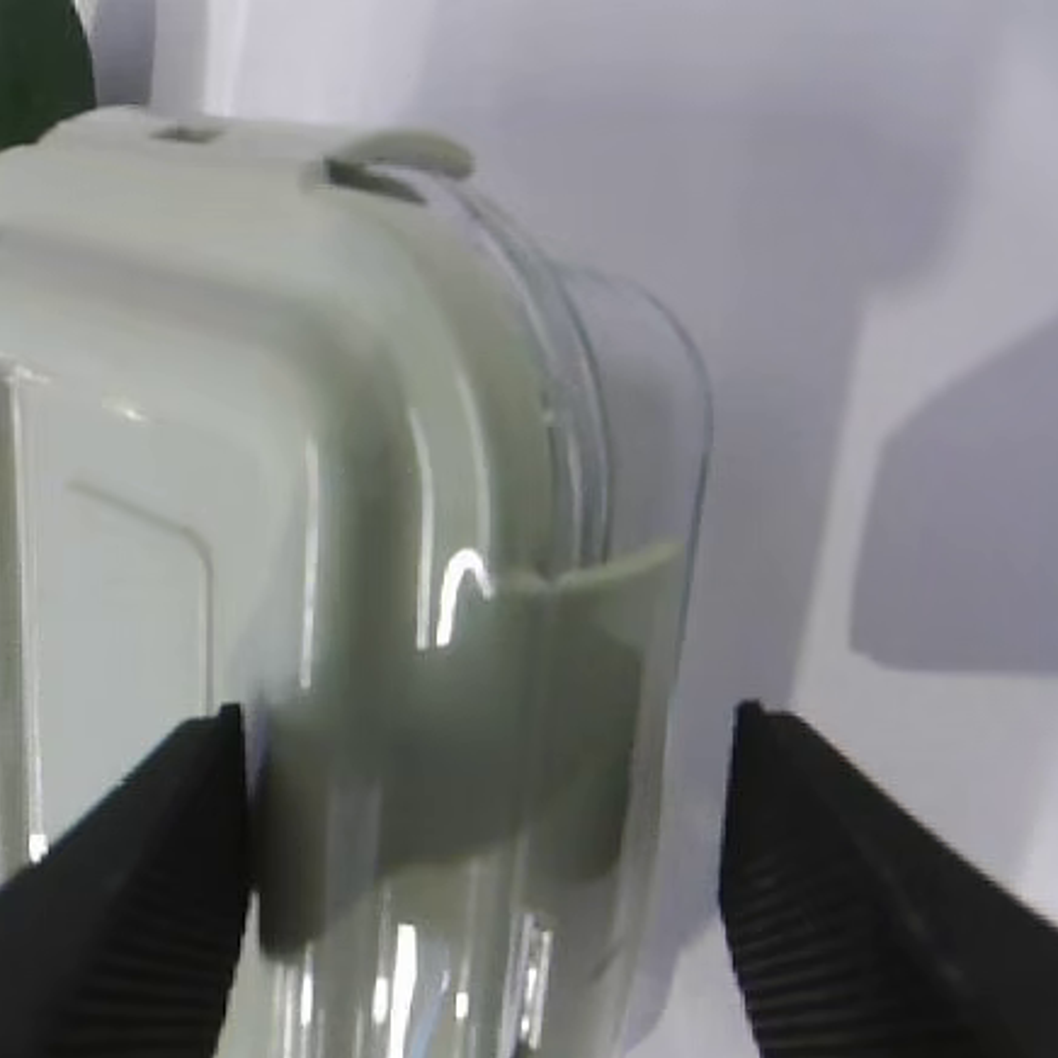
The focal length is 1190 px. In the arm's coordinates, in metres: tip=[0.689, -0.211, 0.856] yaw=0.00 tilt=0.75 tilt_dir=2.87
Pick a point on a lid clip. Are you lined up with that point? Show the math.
Lid clip: pixel (515, 619)
Spot straight below the gripper: (484, 787)
Gap right in the picture ≈ 0.012 m
Gap up in the picture ≈ 0.023 m
Picture right, in the arm's axes = (cos(yaw), sin(yaw)) = (cos(0.00), sin(0.00)) = (1.000, 0.000)
Picture up, in the arm's axes = (-sin(yaw), cos(yaw)) = (0.000, 1.000)
Move = gap right * picture right + gap up * picture up = 0.012 * (1.000, 0.000) + 0.023 * (0.000, 1.000) = (0.012, 0.023) m
Goal = tip + move = (0.689, -0.211) + (0.012, 0.023) = (0.701, -0.188) m
Length of the move = sqrt(0.012^2 + 0.023^2) = 0.026 m
Lined up (within 0.02 m)? 0.026 >= 0.02, so no
